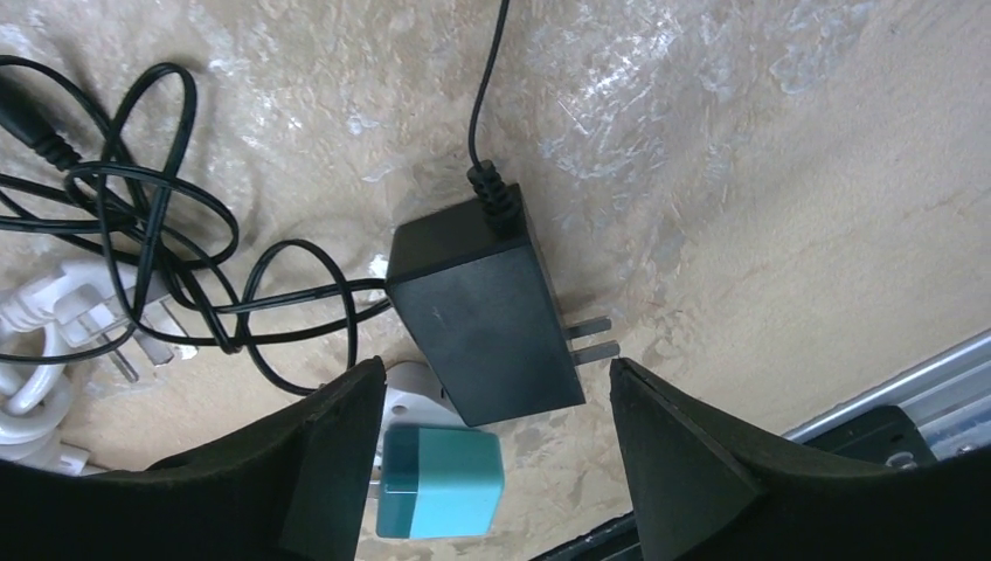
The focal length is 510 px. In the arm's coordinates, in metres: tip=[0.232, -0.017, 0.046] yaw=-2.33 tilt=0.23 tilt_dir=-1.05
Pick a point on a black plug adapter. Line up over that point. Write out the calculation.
Black plug adapter: at (469, 291)
Spot straight below the gripper: (496, 358)
Offset right in the picture ≈ -0.007 m
Offset up in the picture ≈ 0.026 m
Picture right, in the arm's axes = (cos(yaw), sin(yaw)) = (cos(-2.33), sin(-2.33)) = (-0.688, -0.725)
Picture up, in the arm's axes = (-sin(yaw), cos(yaw)) = (0.725, -0.688)
Move = offset right × picture right + offset up × picture up = -0.007 × (-0.688, -0.725) + 0.026 × (0.725, -0.688) = (0.024, -0.013) m
Goal = tip + move = (0.232, -0.017) + (0.024, -0.013) = (0.256, -0.030) m
Distance to move = √(0.024² + (-0.013)²) = 0.027 m
Lined up before moving (within 0.02 m)? 0.027 ≥ 0.02, so no
